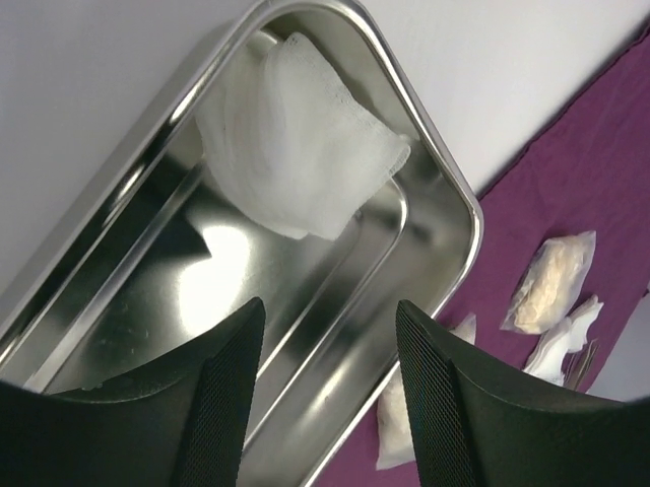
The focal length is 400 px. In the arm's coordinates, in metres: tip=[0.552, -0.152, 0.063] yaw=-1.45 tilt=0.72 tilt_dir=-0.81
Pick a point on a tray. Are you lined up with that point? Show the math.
Tray: at (448, 172)
Where the gripper would land, going straight down: (272, 255)
Error right in the image ≈ 0.069 m
Error up in the image ≈ 0.037 m
Image right, in the arm's axes = (cos(yaw), sin(yaw)) = (cos(-1.45), sin(-1.45)) = (0.121, -0.993)
Image up, in the arm's axes = (-sin(yaw), cos(yaw)) = (0.993, 0.121)
Move = error right × image right + error up × image up = 0.069 × (0.121, -0.993) + 0.037 × (0.993, 0.121) = (0.045, -0.064) m
Goal = tip + move = (0.552, -0.152) + (0.045, -0.064) = (0.597, -0.216) m
Length of the move = √(0.045² + (-0.064)²) = 0.078 m
Lined up (within 0.02 m)? 0.078 ≥ 0.02, so no
